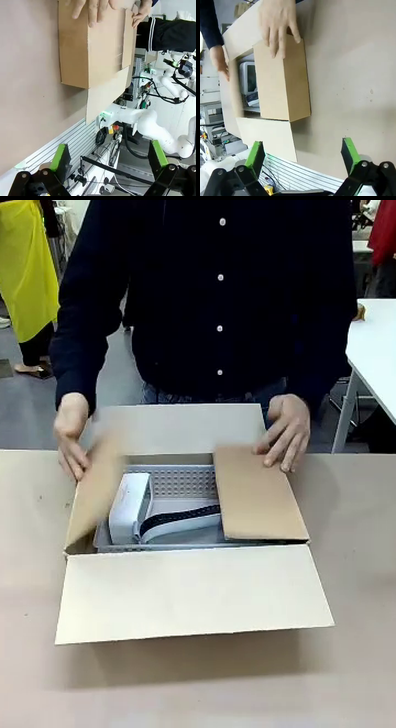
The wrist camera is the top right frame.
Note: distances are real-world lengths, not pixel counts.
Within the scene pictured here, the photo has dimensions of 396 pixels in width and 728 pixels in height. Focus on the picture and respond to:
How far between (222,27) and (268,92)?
7.455 ft

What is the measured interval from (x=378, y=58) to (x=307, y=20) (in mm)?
250

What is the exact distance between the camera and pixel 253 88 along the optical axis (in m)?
0.620

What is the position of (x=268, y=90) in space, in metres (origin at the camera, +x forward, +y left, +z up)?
(0.403, 0.080, 0.022)

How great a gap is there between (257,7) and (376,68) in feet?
1.224

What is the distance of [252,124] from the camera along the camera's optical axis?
527 millimetres

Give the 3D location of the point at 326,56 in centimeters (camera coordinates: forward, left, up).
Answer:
(40.5, -8.2, 11.8)

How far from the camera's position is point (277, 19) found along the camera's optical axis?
0.321 metres

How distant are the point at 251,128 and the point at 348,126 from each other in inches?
13.76

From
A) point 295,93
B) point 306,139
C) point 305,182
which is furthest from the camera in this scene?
point 305,182

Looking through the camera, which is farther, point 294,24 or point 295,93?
point 295,93

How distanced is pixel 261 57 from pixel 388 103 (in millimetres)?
365

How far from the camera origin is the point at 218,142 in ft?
6.903

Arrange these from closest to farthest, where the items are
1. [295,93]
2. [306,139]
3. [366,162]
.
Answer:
[366,162] → [295,93] → [306,139]

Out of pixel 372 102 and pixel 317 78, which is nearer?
pixel 372 102

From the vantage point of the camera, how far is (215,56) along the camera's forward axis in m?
0.524

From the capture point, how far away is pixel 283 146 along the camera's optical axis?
428mm

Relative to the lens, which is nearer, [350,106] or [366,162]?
[366,162]

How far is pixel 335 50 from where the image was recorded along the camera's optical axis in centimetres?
38.5

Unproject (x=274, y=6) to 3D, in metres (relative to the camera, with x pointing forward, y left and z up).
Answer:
(0.303, 0.056, 0.218)

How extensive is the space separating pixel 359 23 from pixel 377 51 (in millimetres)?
89

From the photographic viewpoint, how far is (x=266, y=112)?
41.7 cm

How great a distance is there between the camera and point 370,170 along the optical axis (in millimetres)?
89
